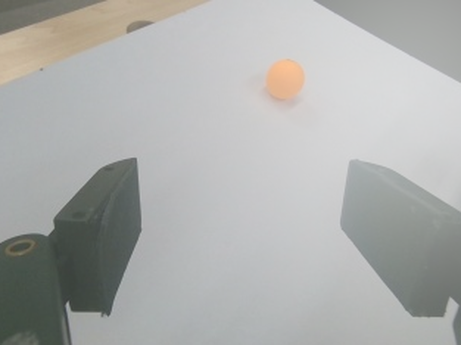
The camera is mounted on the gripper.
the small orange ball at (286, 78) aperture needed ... 3.6 centimetres.
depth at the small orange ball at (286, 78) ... 32.1 centimetres.
